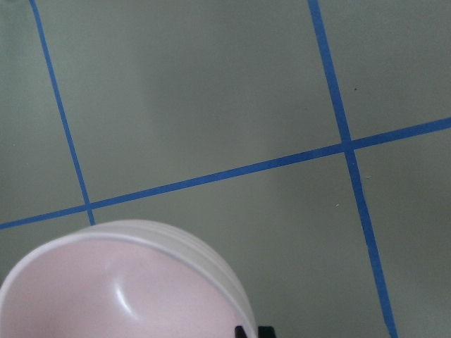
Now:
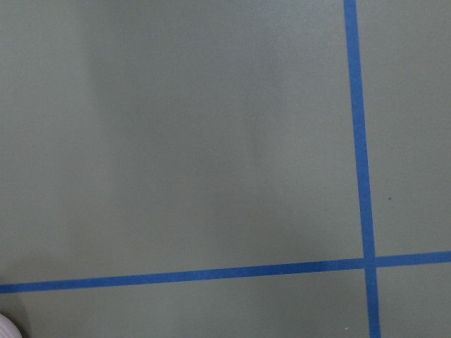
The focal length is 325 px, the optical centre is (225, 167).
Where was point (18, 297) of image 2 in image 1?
[108, 210]
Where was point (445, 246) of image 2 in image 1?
[411, 121]
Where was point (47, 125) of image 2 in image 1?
[112, 87]
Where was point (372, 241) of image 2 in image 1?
[346, 128]
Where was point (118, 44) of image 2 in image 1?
[146, 20]
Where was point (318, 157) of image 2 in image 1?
[293, 68]
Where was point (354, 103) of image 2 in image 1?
[314, 19]
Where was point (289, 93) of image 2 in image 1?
[264, 24]
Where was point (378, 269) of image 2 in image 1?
[355, 150]
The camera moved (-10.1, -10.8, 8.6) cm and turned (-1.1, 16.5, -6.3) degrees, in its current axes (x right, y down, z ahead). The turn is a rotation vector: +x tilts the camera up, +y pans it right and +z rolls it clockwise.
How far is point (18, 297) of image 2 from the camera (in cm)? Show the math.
Match in image 1: (108, 210)
Lens distortion: small
Without the rotation = (108, 210) rotated by (1.1, -16.5, 6.3) degrees = (-18, 189)
Shift in y = 189 − 297 = -108 px
Pixels from centre = 189 − 167 = 22 px
Depth = (focal length × move down − pixels from centre × move ahead) / shift = (325 × (-10.8) − 22 × 8.6) / (-108) = (-3510 − 189.2) / (-108) = -3699.2 / (-108) = 34.3 cm
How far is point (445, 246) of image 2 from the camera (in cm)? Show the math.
Match in image 1: (411, 121)
Lens distortion: small
Without the rotation = (411, 121) rotated by (1.1, -16.5, 6.3) degrees = (306, 134)
Shift in x = 306 − 445 = -139 px
Pixels from centre = 306 − 225 = 81 px
Depth = (focal length × move right − pixels from centre × move ahead) / shift = (325 × (-10.1) − 81 × 8.6) / (-139) = (-3282.5 − 696.6) / (-139) = -3979.1 / (-139) = 28.6 cm
